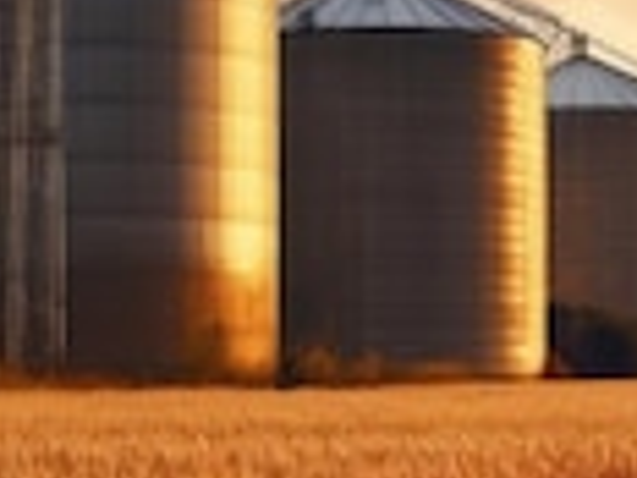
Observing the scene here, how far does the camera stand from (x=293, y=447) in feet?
90.7

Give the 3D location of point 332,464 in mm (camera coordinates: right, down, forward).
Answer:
(93, 1589, 23399)

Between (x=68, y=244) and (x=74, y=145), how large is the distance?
7.12ft

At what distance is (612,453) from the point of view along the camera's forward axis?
83.8ft

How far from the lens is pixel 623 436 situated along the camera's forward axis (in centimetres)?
3076

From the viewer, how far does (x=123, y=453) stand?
27.4m

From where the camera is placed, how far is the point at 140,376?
71.7m

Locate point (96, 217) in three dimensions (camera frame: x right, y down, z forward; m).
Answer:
(-4.85, -0.48, 71.97)

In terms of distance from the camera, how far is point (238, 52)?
247ft

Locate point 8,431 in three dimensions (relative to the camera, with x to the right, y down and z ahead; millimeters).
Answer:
(-3263, 2025, 34654)

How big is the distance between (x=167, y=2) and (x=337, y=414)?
31.0 metres

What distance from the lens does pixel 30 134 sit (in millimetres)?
71548

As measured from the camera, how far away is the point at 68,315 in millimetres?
71917

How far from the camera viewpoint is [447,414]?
4338 cm
